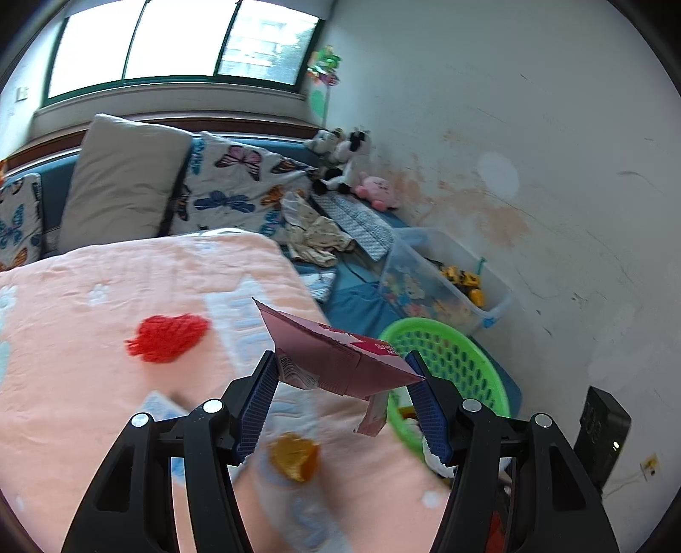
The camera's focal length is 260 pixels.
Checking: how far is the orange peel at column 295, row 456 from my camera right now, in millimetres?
208 millimeters
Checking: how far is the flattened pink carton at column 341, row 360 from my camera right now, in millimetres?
109 millimeters
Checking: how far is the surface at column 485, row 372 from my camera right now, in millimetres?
421 millimeters
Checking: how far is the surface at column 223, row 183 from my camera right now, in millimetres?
946 millimeters
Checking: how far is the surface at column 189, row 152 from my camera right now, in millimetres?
856 millimeters
